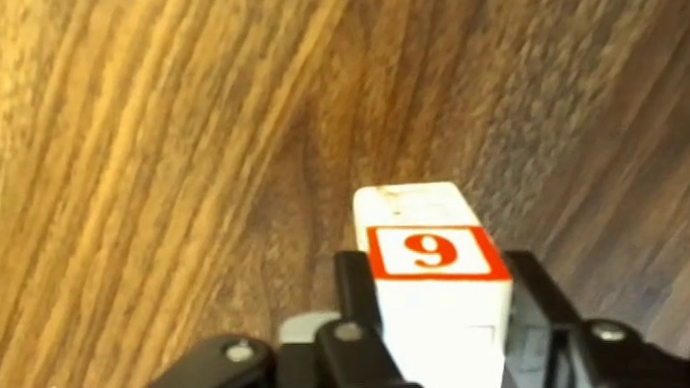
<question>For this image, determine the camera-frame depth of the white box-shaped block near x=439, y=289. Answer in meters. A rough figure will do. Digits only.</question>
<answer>0.15</answer>
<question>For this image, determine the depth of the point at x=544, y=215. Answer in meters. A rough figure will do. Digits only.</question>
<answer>0.22</answer>
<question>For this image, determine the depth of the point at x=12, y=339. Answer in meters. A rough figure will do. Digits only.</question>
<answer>0.22</answer>
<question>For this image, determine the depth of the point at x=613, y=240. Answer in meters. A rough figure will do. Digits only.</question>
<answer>0.22</answer>
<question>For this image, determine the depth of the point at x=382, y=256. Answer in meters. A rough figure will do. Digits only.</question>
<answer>0.16</answer>
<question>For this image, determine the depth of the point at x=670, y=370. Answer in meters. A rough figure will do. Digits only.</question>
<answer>0.12</answer>
